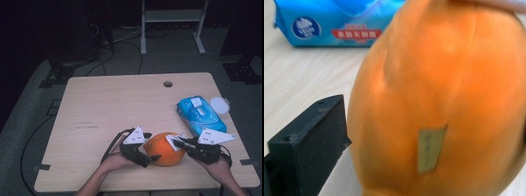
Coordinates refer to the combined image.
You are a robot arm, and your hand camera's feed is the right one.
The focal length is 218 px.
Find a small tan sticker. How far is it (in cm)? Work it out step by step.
Pixel: (431, 148)
Endpoints: (422, 173), (433, 130)
Apparent span = √((433 - 422)² + (173 - 130)²) = 44 px
Physical span ≈ 1.6 cm
Distance from the camera = focal length × physical span / apparent span = 218 × 1.6 / 44 = 7.9 cm
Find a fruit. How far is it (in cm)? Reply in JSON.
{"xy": [445, 101], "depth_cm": 7.5}
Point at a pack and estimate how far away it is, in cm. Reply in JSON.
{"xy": [350, 5], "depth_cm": 25.4}
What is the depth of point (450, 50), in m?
0.078
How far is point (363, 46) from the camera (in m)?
0.290
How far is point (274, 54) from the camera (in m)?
0.281
